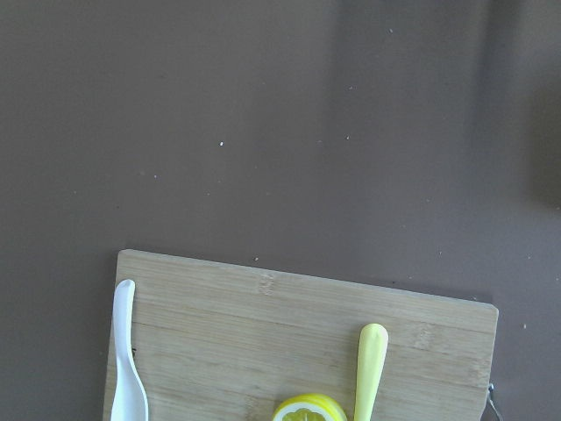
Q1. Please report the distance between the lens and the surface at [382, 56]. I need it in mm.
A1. Approximately 343 mm

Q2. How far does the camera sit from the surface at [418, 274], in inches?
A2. Approximately 13.4 in

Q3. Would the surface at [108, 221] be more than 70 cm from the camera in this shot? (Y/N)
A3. N

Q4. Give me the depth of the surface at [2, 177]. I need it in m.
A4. Approximately 0.417 m

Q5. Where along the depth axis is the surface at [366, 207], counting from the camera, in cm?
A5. Approximately 34.8 cm

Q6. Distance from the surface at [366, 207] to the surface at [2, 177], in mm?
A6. Approximately 370 mm

